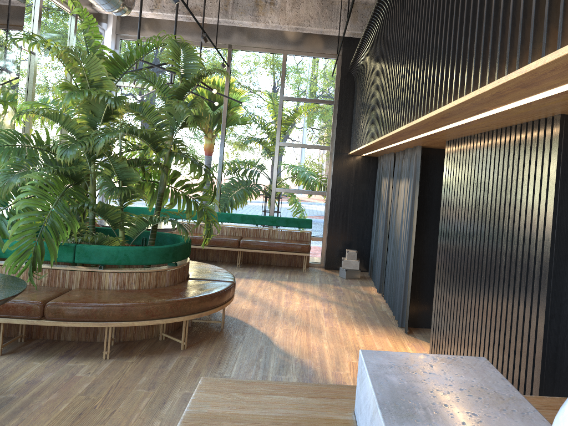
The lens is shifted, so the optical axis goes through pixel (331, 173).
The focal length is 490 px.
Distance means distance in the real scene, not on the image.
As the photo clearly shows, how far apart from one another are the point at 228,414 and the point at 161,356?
337 cm

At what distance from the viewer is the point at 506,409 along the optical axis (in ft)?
3.07

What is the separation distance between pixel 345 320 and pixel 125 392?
270 centimetres

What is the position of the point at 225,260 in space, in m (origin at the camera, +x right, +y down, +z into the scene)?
(-1.82, 1.51, 8.53)

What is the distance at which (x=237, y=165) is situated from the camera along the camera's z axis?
8.72 metres

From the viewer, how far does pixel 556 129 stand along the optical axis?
2.54 metres

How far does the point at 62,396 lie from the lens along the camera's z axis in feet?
10.8

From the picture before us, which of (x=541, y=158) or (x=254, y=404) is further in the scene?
(x=541, y=158)

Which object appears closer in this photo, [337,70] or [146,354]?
[146,354]

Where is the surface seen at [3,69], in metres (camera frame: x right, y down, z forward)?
(-3.40, -1.08, 5.10)

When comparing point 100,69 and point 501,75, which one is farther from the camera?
point 100,69

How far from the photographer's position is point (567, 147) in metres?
2.51

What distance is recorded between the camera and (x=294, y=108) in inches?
345

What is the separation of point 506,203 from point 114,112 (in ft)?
12.8

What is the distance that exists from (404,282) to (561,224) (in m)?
3.14

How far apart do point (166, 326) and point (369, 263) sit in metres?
4.27

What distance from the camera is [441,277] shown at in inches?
171

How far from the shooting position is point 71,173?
15.6 ft

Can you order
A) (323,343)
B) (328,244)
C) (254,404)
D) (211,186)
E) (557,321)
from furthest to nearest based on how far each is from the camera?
(328,244) > (211,186) > (323,343) > (557,321) > (254,404)

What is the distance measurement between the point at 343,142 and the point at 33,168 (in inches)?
200

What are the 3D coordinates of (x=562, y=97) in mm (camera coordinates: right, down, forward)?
(975, -322, 2078)

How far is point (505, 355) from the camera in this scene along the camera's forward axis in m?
2.92

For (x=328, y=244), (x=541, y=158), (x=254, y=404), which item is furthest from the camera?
(x=328, y=244)
